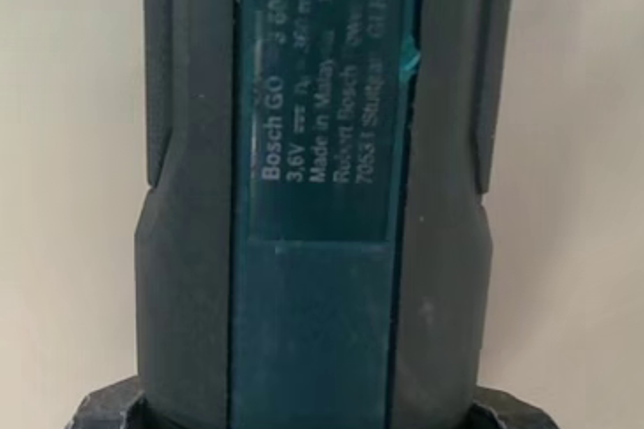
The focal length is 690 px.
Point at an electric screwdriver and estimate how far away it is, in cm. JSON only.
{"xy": [327, 30], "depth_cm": 5.8}
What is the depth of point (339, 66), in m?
0.059
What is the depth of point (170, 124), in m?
0.065
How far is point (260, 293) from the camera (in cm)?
6.3
